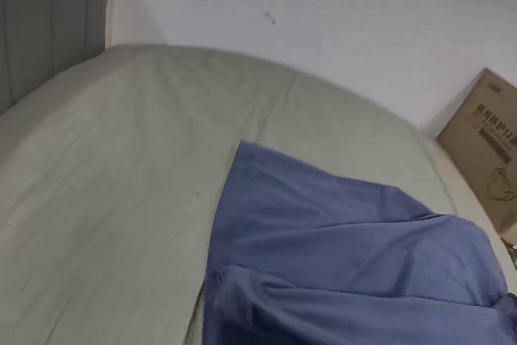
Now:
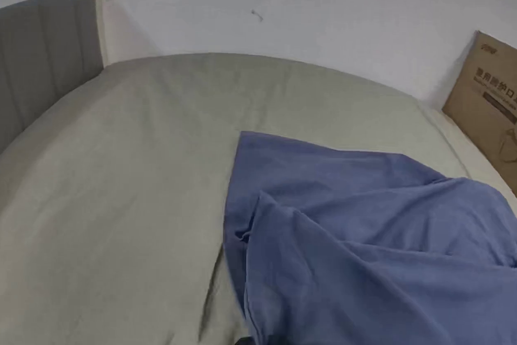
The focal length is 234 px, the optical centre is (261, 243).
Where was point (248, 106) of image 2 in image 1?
[248, 114]
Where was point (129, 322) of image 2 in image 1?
[105, 344]
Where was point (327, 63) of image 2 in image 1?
[331, 78]
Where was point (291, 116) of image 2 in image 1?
[291, 131]
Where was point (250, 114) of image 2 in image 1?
[249, 123]
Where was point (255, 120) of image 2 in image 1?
[255, 130]
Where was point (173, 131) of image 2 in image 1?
[168, 131]
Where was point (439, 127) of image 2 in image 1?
[433, 157]
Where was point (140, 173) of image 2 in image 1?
[128, 175]
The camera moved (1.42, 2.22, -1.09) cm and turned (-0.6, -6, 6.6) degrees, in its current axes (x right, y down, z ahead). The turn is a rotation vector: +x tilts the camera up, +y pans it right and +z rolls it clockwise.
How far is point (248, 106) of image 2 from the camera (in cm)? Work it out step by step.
Same point in image 1: (248, 114)
Lens distortion: too large to triangulate
Estimated depth ≈ 38.3 cm
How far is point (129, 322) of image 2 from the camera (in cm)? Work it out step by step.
Same point in image 1: (105, 344)
Lens distortion: too large to triangulate
Estimated depth ≈ 15.9 cm
